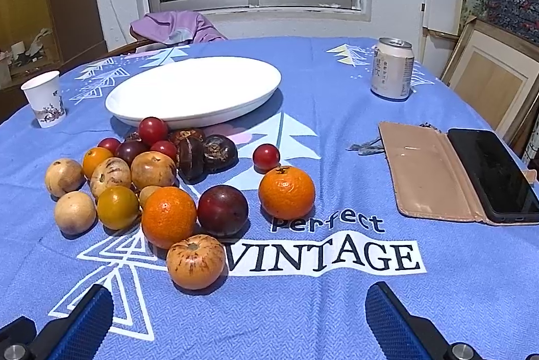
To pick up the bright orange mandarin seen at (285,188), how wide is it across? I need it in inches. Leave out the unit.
1.7
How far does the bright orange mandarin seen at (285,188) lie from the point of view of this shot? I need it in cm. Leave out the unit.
24.0
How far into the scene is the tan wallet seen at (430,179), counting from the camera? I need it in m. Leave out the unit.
0.277
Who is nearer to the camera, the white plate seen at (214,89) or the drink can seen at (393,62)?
drink can
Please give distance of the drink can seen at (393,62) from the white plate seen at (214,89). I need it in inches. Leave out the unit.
11.0
